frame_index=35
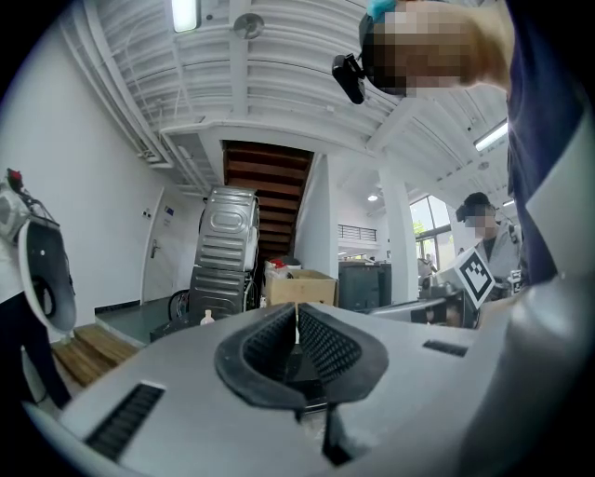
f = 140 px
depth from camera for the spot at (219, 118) 1.15 m
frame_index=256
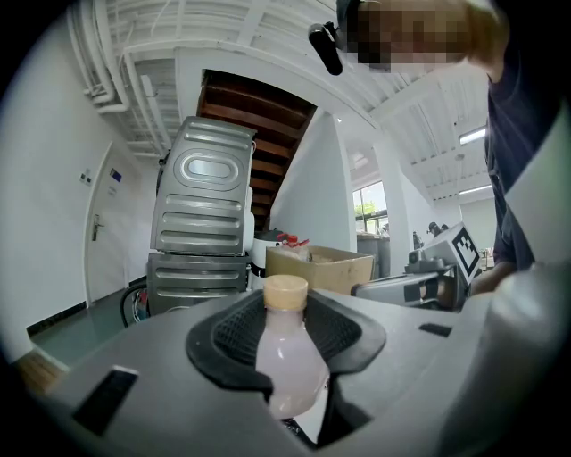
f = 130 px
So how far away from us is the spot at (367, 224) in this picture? 4.77 m
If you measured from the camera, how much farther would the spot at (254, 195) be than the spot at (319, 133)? 0.74 m
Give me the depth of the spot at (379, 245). 1.48 m
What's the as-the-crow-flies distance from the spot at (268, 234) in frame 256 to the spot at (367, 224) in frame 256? 4.71 m
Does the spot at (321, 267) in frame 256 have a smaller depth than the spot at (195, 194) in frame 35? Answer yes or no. Yes
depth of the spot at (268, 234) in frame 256 1.46 m
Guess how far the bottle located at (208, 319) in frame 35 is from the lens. 0.58 m
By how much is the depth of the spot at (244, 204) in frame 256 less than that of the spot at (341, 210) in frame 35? 2.88 m
